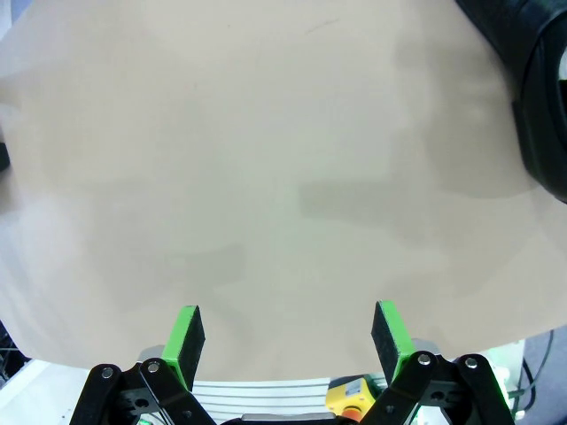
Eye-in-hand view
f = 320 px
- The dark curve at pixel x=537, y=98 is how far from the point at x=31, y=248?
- My estimate is 0.642m.
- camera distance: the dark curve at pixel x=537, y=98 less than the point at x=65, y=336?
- yes
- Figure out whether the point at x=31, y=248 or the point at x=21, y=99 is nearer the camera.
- The point at x=21, y=99, I think.
